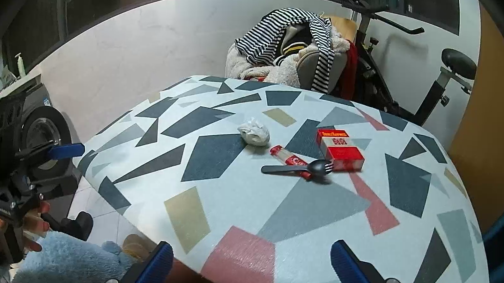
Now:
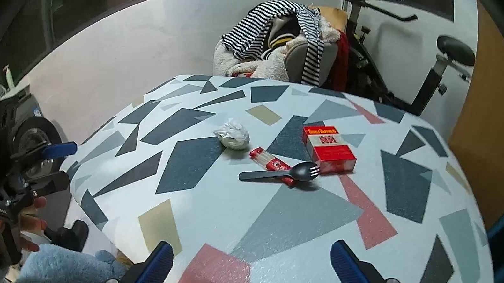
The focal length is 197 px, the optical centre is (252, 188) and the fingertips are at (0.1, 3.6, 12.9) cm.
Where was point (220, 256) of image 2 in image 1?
[247, 236]
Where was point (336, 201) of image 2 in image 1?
[347, 194]
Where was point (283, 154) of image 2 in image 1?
[300, 153]
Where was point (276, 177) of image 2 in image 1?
[295, 171]
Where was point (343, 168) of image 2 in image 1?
[352, 167]
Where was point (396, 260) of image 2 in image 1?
[398, 247]
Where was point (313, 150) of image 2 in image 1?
[326, 150]
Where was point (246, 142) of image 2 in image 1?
[267, 139]
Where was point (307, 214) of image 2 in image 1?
[322, 203]
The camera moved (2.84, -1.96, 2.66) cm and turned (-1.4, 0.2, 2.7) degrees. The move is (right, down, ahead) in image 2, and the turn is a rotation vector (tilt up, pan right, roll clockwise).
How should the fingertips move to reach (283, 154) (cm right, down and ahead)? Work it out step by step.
Same point in image 1: (300, 153)
Lens distortion: small
With the camera's turn undone = (300, 153) rotated by (1.4, -0.2, -2.7) degrees = (298, 146)
Shift in x = 298 - 283 = 15 px
Pixels from centre = 298 - 252 = 46 px
Depth = (focal length * move right - pixels from centre * move ahead) / shift = (197 * 2.84 - 46 * 2.66) / 15 = (559.48 - 122.36) / 15 = 437.12 / 15 = 29.1 cm
Right of the camera = (x - centre x) * depth / focal length = (283 - 252) * 29.1 / 197 = 4.6 cm
Down from the camera = (y - centre y) * depth / focal length = (154 - 188) * 29.1 / 197 = -5.0 cm
Offset = (right, down, depth) - fingertips = (4.6, -5.0, 29.1) - (0.1, 3.6, 12.9) = (4.5, -8.6, 16.2) cm
Between the fingers? no
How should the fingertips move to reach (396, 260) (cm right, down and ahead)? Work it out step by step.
Same point in image 1: (398, 247)
Lens distortion: too large to triangulate
Depth ~ 16.2 cm
Right of the camera ~ 15.7 cm
Down from the camera ~ 7.9 cm
Offset = (right, down, depth) - fingertips = (15.7, 7.9, 16.2) - (0.1, 3.6, 12.9) = (15.6, 4.3, 3.3) cm
Between the fingers? no
